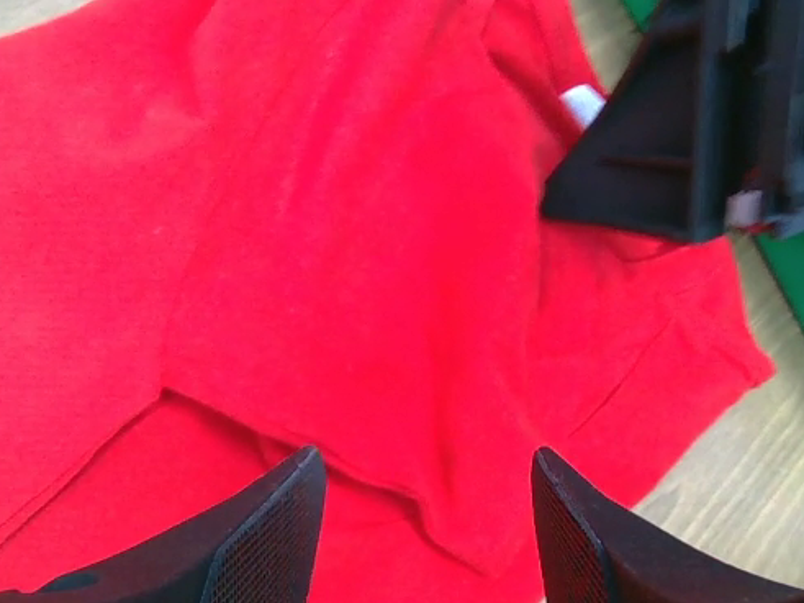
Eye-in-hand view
Prompt: quick one: does the white tag seen at [580, 99] have to move left or right to line up with the gripper?
Response: left

Prompt: Which way does the red cloth seen at [238, 233] have to go in the picture to reach the white tag seen at [580, 99]? Up or down?
Response: up

Prompt: What horizontal direction, left or right, takes the white tag seen at [580, 99] to the red cloth seen at [238, 233] in this picture?
Response: left

Prompt: Along the gripper's pointing axis, does a displacement of 2in bring the fingertips beyond the plane level with the red cloth seen at [238, 233]? (Y/N)
Response: N

